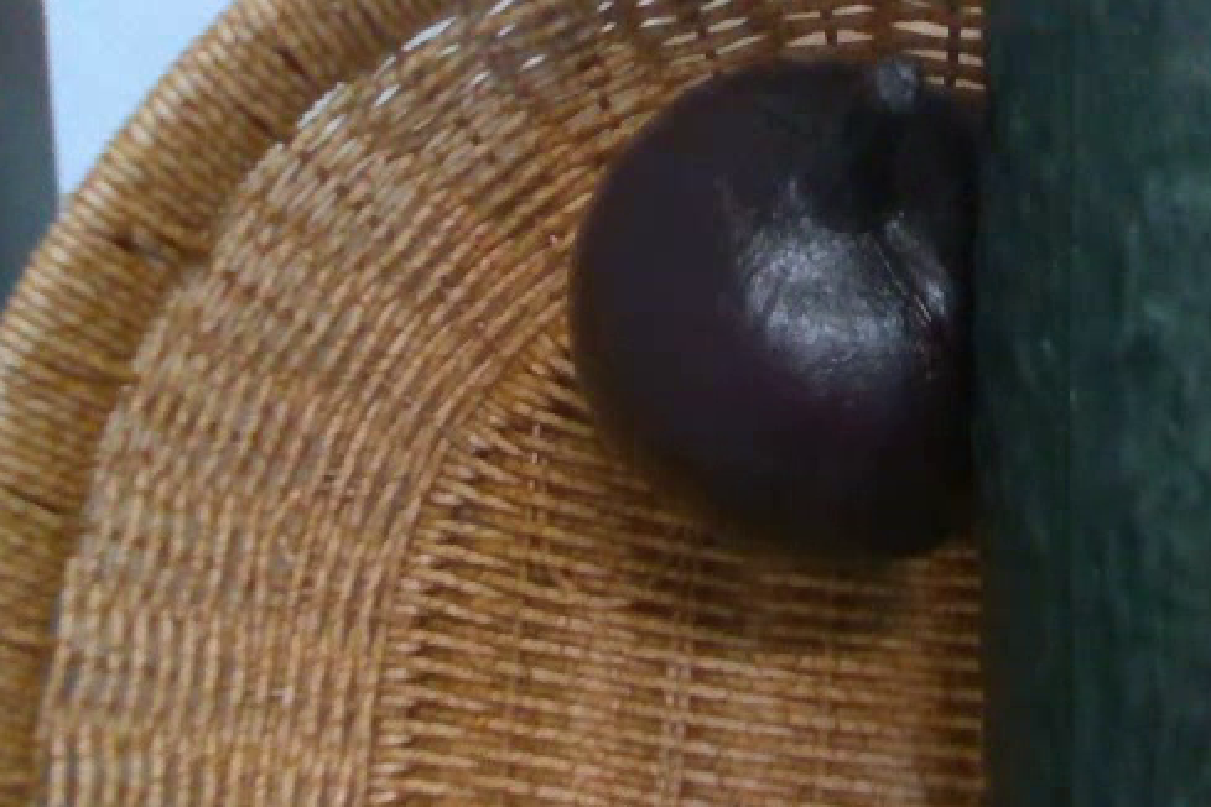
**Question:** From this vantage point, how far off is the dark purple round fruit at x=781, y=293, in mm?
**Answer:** 206 mm

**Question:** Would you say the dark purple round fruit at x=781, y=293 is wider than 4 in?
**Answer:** nope

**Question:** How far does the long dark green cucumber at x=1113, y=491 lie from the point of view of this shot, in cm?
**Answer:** 18.6 cm

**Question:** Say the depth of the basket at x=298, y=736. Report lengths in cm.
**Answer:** 26.8 cm

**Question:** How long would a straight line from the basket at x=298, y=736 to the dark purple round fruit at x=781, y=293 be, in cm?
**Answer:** 12.6 cm

